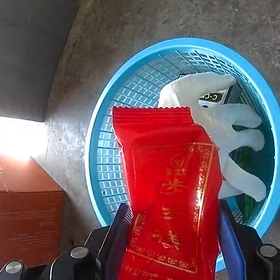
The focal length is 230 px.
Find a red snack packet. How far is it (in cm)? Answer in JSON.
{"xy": [174, 200], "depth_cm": 11.2}
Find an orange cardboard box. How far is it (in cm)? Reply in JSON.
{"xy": [6, 222], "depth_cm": 57.5}
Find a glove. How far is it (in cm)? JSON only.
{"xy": [233, 129], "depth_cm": 22.8}
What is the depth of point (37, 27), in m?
0.71
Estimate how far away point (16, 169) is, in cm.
75.3
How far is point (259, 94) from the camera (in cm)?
17.0
